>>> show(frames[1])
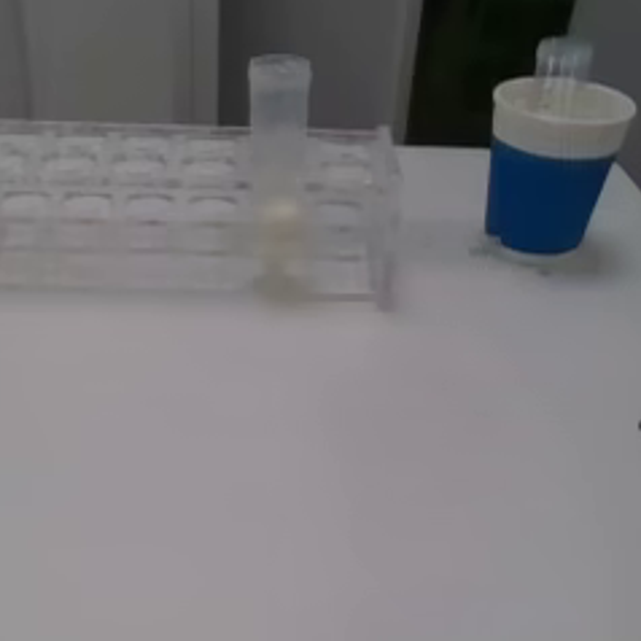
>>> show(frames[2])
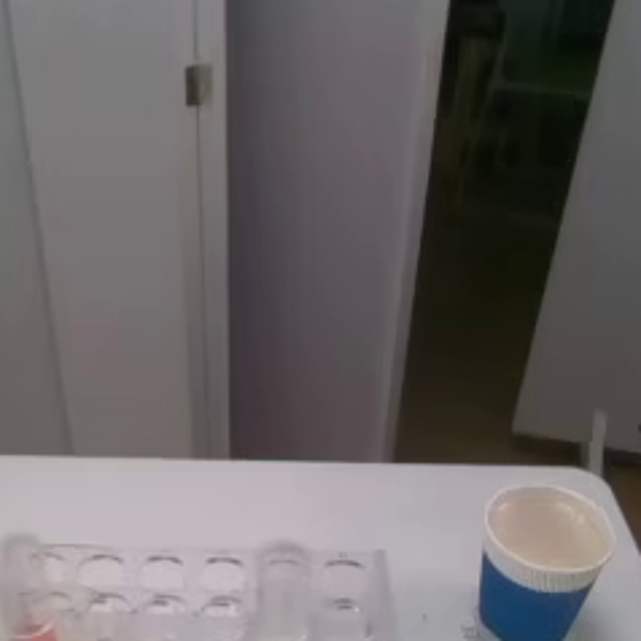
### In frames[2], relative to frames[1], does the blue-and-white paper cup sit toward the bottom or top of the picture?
bottom

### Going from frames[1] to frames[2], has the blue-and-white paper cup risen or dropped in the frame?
dropped

